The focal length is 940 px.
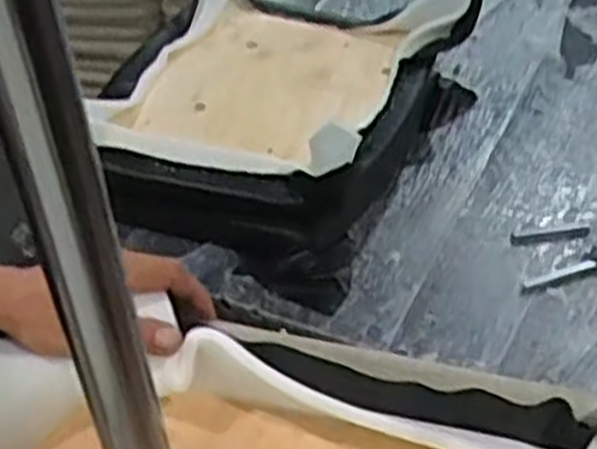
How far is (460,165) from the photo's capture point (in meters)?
1.34

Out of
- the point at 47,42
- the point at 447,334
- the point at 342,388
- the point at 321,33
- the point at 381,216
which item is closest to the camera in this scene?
the point at 47,42

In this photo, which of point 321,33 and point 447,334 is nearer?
point 447,334

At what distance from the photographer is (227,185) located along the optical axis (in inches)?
47.78

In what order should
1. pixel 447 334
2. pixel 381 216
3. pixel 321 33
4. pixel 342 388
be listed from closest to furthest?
1. pixel 342 388
2. pixel 447 334
3. pixel 381 216
4. pixel 321 33

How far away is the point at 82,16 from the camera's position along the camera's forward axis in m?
2.14

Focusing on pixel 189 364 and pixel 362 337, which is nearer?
pixel 189 364

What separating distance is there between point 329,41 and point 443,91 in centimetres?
19.4

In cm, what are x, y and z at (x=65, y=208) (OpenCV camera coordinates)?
(-5.4, -0.4, 21.7)

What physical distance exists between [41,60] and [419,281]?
40.58 inches

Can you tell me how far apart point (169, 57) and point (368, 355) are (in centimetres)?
86.2

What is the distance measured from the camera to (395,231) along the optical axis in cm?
126.8

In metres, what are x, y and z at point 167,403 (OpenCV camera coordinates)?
(-0.090, 0.124, 0.652)

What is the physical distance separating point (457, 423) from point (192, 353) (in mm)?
182

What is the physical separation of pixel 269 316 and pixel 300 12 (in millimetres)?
573

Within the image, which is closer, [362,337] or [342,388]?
[342,388]

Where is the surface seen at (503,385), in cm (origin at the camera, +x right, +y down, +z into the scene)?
(13.6, 10.7, 62.8)

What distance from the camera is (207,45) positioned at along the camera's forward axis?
146.7 centimetres

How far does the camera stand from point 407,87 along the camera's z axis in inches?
53.00

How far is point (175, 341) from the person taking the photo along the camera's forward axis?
634 mm

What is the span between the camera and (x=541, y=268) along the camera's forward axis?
3.905 feet

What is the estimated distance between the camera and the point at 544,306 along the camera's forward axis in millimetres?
1144

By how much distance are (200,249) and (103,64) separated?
1.09 meters
